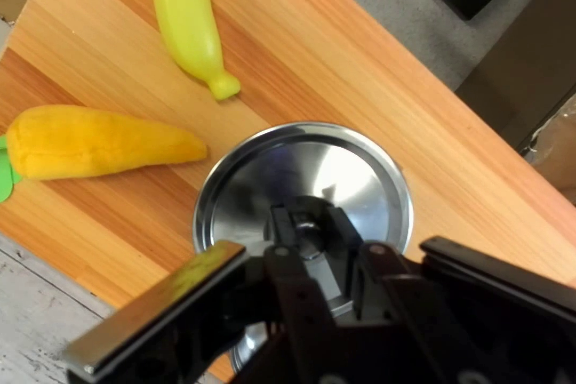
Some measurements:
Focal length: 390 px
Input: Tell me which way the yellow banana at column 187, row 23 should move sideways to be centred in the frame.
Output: right
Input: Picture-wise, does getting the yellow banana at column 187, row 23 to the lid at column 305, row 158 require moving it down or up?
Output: down
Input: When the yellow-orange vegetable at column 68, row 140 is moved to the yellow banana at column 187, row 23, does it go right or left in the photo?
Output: right
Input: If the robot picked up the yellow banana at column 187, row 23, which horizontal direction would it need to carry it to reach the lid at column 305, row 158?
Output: right
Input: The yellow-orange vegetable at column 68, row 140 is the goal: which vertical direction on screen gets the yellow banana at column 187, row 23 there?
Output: down
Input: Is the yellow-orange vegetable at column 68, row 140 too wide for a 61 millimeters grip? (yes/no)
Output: No.
